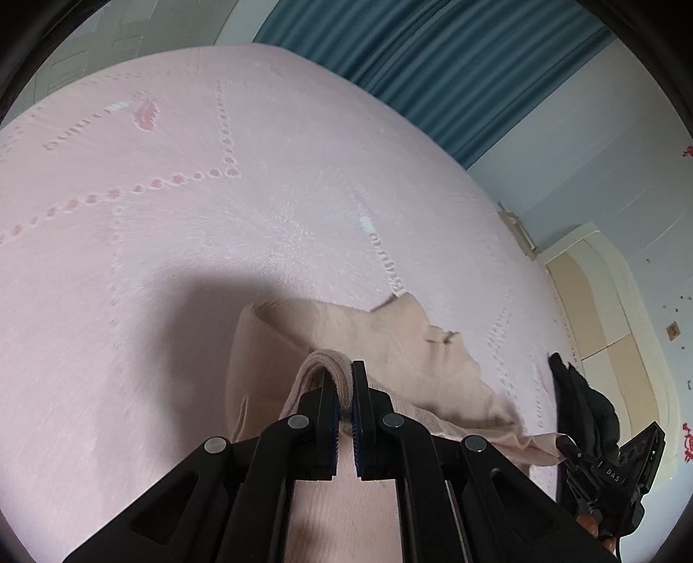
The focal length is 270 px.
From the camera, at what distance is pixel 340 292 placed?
0.28 m

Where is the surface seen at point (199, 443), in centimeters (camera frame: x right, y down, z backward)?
(-9.4, 9.4, -13.9)

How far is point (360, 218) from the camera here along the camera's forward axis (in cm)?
37.1

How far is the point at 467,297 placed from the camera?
45.5 centimetres

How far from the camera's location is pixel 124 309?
0.483 feet

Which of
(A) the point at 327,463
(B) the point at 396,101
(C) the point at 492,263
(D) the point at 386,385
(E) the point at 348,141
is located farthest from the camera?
(B) the point at 396,101

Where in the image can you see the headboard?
[607, 312]

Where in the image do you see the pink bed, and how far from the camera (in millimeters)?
(173, 243), 195 millimeters

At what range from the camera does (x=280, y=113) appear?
419 millimetres

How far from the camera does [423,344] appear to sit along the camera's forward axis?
285 millimetres

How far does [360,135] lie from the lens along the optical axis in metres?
0.57

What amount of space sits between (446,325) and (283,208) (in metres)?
0.27

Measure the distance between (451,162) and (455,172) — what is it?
0.17m

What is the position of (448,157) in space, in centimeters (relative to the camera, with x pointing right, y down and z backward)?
(54.1, -73.4, -115.7)

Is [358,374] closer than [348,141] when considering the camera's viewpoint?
Yes

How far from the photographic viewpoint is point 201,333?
0.18 metres

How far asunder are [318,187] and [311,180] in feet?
0.05

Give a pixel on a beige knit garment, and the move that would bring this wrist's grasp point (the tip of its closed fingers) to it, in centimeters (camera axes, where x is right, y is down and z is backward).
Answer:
(412, 342), offset (7.4, 1.0, -14.6)

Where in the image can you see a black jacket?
(581, 403)

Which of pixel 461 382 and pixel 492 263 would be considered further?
pixel 492 263

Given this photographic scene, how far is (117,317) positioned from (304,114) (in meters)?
0.53
